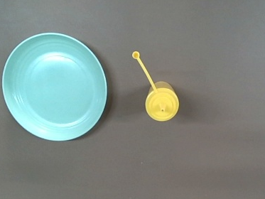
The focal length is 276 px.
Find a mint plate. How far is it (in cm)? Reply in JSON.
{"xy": [55, 86], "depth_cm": 52.9}
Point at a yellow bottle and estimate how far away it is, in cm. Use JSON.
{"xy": [161, 101], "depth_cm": 38.0}
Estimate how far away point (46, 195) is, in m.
0.59
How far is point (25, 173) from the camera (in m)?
0.58
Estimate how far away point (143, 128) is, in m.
0.54
